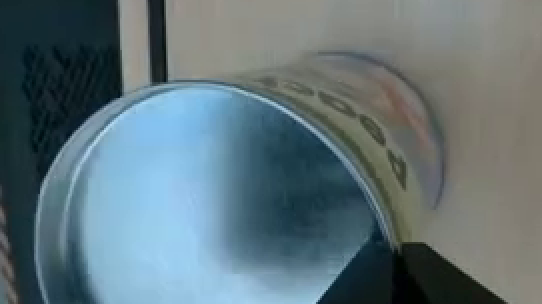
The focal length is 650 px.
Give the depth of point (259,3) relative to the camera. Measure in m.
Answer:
Its depth is about 0.211 metres.
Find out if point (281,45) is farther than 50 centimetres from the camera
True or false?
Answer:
false
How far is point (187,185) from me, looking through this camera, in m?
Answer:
It's 0.117 metres away.
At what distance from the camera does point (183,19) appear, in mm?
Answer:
Approximately 222 millimetres.
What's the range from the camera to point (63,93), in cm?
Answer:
The depth is 96.2 centimetres.
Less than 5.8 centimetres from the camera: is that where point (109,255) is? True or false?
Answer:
false
